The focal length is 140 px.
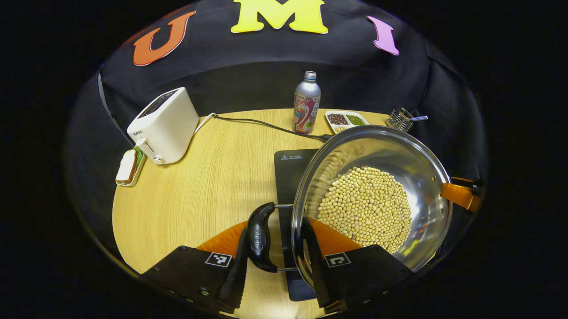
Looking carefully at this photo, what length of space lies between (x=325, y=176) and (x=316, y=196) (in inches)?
1.26

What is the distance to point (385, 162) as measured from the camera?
0.194 metres

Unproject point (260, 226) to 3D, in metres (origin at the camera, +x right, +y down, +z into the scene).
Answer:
(-0.020, 0.063, 0.110)

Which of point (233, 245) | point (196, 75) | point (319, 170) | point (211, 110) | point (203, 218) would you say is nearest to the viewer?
point (233, 245)

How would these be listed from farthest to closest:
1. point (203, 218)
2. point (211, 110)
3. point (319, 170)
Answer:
1. point (211, 110)
2. point (203, 218)
3. point (319, 170)

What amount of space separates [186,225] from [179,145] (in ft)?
0.727

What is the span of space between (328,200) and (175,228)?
306 millimetres

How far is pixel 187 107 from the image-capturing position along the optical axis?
0.326m

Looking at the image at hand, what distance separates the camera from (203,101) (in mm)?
428

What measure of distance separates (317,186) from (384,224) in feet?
0.430

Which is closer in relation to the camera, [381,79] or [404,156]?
[404,156]

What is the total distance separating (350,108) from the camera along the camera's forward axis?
21.54 inches

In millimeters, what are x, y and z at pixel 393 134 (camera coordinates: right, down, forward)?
(161, -46, 158)

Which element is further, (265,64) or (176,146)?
(265,64)

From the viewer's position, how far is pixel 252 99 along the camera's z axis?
47.0 centimetres

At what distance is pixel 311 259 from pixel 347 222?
10.9 centimetres

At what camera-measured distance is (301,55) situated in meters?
0.344

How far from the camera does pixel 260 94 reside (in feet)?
1.507

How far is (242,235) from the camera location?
10.0 cm

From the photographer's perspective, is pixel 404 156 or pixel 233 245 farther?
pixel 404 156

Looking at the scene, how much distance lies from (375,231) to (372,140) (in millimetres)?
148

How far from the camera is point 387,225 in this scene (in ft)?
0.493

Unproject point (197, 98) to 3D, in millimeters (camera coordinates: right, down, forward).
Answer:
(-322, -272, 407)
